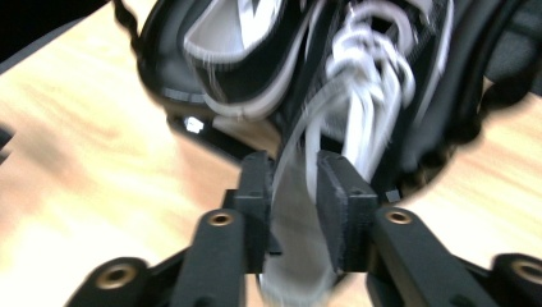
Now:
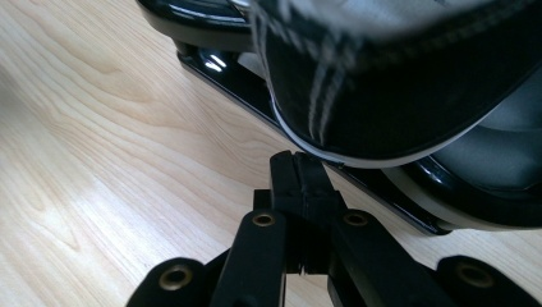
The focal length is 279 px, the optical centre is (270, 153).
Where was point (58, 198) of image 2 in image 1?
[67, 239]
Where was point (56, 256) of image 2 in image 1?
[65, 287]
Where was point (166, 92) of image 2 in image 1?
[158, 149]
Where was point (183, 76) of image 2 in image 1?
[171, 136]
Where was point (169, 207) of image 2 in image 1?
[162, 237]
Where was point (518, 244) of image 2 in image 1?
hidden
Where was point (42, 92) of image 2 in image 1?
[56, 156]
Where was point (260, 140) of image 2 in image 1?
[232, 179]
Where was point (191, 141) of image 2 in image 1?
[178, 184]
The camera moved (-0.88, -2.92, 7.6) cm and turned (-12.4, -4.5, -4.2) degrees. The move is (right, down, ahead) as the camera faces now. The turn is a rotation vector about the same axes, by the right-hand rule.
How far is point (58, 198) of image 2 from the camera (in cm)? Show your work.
In image 1: (67, 239)
Lens distortion: small
With the camera's turn undone = (67, 239) rotated by (12.4, 4.5, 4.2) degrees = (102, 161)
Disparity in x = 102 - 58 = 44 px
Pixels from centre = 102 - 270 = -168 px
Depth = (focal length × move right - pixels from centre × move ahead) / disparity = (279 × (-0.88) - (-168) × 7.6) / 44 = (-245.52 - (-1276.8)) / 44 = 1031.28 / 44 = 23.4 cm
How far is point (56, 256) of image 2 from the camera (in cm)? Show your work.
In image 1: (65, 287)
Lens distortion: small
With the camera's turn undone = (65, 287) rotated by (12.4, 4.5, 4.2) degrees = (103, 202)
Disparity in y = 202 - 256 = -54 px
Pixels from centre = 202 - 153 = 49 px
Depth = (focal length × move down - pixels from centre × move ahead) / disparity = (279 × (-2.92) - 49 × 7.6) / (-54) = (-814.68 - 372.4) / (-54) = -1187.08 / (-54) = 22.0 cm
